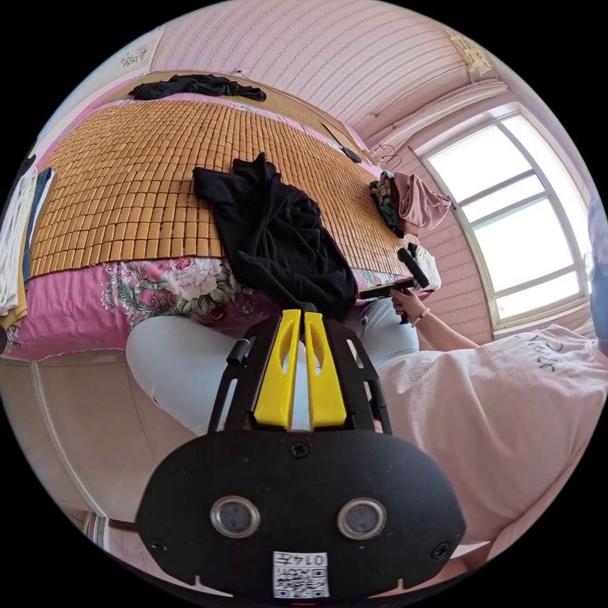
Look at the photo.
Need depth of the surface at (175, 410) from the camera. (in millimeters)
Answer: 188mm.
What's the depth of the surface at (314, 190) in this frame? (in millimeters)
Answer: 534mm.
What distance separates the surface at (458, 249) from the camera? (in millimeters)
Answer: 1295mm.
